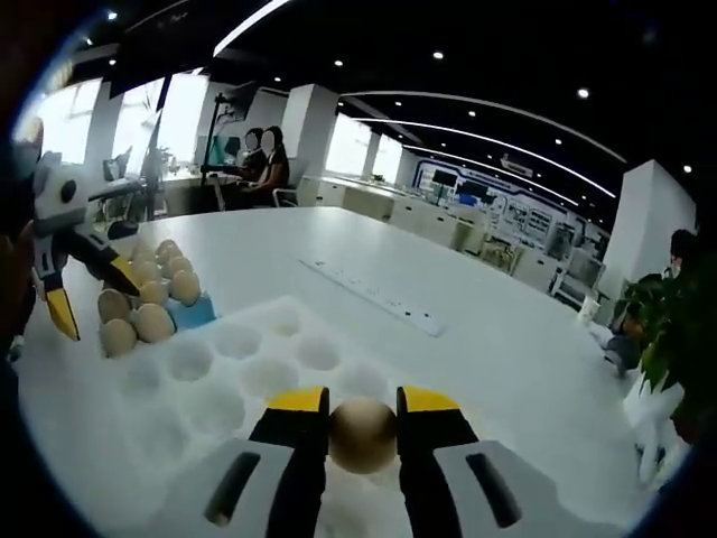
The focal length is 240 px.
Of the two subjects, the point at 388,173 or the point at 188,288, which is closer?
the point at 188,288

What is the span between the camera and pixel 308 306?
31.7 centimetres

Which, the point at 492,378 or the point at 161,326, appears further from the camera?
the point at 492,378

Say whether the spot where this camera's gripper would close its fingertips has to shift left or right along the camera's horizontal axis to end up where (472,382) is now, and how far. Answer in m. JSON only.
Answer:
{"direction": "right", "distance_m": 0.120}

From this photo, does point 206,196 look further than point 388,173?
No

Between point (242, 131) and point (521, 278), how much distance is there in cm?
514.2

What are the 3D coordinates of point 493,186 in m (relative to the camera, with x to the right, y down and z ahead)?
(3.815, -2.627, 5.737)

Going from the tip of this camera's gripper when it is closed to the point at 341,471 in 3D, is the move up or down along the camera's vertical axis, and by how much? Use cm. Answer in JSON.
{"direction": "down", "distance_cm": 6.0}

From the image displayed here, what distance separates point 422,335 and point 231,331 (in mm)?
240

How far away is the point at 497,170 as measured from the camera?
538.4cm

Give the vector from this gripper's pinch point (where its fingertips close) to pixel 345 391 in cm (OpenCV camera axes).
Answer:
(-2.4, 3.3, 4.0)

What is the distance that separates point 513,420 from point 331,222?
0.75 m

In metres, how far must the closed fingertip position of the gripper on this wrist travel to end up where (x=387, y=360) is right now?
0.13

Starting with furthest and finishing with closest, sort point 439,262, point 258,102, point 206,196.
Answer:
1. point 258,102
2. point 206,196
3. point 439,262

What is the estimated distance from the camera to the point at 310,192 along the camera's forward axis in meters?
3.68

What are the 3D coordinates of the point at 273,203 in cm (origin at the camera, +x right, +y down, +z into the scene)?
(-77.4, -65.2, 191.9)

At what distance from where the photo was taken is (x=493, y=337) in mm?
340

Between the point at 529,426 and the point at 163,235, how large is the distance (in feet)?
2.44

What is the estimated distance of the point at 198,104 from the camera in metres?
2.57

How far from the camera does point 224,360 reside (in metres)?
0.16

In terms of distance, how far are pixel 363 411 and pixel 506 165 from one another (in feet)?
22.35

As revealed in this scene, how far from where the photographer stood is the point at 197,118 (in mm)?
2696

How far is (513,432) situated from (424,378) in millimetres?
125

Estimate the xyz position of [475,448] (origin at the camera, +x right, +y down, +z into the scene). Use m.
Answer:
(0.033, 0.049, 0.049)

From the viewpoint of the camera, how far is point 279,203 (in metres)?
1.87

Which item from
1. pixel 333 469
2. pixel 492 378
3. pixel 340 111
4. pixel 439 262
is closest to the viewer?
pixel 333 469

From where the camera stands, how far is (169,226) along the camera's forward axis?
462 millimetres
